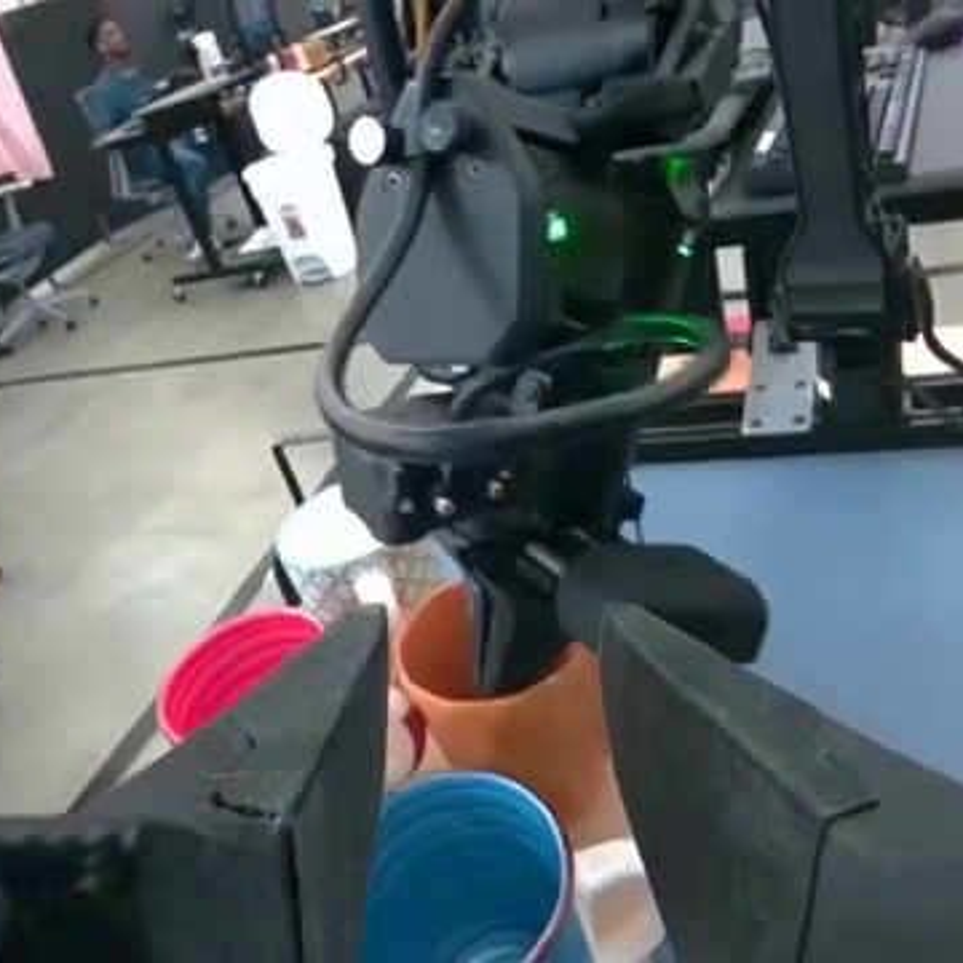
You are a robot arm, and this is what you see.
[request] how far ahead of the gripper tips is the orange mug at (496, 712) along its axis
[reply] 0.200 meters
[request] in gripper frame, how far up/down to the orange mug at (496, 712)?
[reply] down: 0.148 meters
